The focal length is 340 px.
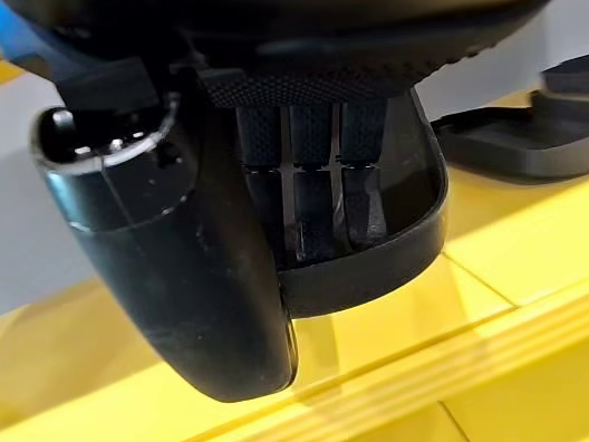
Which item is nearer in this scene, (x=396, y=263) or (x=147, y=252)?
(x=147, y=252)

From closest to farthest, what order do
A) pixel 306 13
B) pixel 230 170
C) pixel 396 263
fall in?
pixel 306 13
pixel 230 170
pixel 396 263

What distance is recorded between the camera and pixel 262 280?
0.256 feet

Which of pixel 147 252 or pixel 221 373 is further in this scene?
pixel 221 373

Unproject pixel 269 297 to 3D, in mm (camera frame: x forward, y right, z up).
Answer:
(81, -6, -19)

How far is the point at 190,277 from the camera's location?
6.4 cm

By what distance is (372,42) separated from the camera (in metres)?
0.052

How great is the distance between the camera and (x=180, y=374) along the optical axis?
0.083 meters

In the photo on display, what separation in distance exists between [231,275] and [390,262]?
0.162ft

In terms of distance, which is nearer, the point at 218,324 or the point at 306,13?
the point at 306,13

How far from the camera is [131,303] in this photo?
0.067m

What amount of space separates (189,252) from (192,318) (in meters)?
0.016

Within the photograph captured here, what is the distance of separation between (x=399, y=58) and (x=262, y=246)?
47 millimetres

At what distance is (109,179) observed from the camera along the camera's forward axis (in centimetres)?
5.1

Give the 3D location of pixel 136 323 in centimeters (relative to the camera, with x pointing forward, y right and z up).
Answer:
(7.2, -3.5, -2.2)

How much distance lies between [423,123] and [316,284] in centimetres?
7.7

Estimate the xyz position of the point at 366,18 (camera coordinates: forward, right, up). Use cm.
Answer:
(4.8, 1.0, 2.8)

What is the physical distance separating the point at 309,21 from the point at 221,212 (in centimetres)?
3.5

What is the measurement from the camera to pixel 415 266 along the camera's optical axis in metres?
0.103

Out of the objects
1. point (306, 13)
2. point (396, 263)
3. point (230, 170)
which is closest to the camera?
point (306, 13)

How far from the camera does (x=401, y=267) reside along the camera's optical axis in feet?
0.326

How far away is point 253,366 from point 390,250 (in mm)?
48

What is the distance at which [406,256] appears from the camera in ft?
0.325
